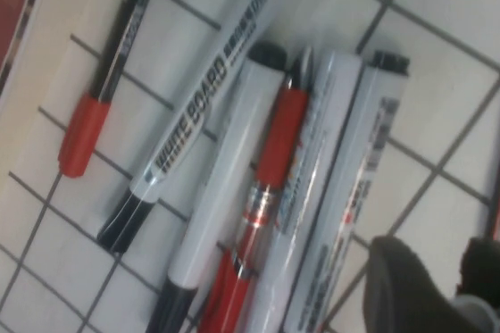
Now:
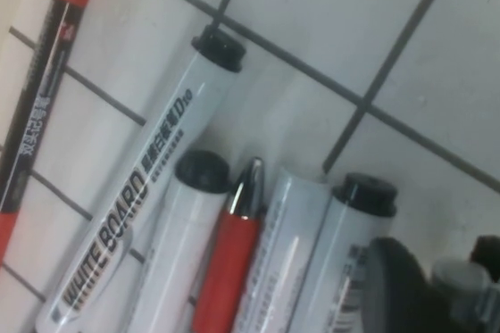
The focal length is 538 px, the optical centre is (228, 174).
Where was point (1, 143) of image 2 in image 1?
[97, 49]
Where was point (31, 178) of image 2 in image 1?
[122, 76]
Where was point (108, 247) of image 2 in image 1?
[193, 120]
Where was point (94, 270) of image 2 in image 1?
[180, 139]
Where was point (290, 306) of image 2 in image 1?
[334, 149]
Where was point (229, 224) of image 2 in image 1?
[287, 96]
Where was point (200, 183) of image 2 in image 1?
[268, 62]
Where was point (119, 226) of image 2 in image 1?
[202, 101]
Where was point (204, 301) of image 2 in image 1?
[266, 155]
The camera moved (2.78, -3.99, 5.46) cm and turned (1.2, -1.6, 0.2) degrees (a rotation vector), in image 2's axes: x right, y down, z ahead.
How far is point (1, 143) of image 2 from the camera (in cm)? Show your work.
In image 1: (97, 49)
Lens distortion: small
Corrected for the turn = (97, 49) rotated by (-1.2, 1.6, -0.2) degrees = (113, 62)
Shift in x = 113 - 1 = 112 px
Pixels from centre = 113 - 228 = -115 px
Depth = (focal length × move right - pixels from centre × move ahead) / shift = (538 × 2.78 - (-115) × 5.46) / 112 = (1495.64 - (-627.9)) / 112 = 2123.54 / 112 = 19.0 cm
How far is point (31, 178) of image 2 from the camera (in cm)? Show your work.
In image 1: (122, 76)
Lens distortion: small
Corrected for the turn = (122, 76) rotated by (-1.2, 1.6, -0.2) degrees = (138, 88)
Shift in x = 138 - 31 = 107 px
Pixels from centre = 138 - 228 = -90 px
Depth = (focal length × move right - pixels from centre × move ahead) / shift = (538 × 2.78 - (-90) × 5.46) / 107 = (1495.64 - (-491.4)) / 107 = 1987.04 / 107 = 18.6 cm
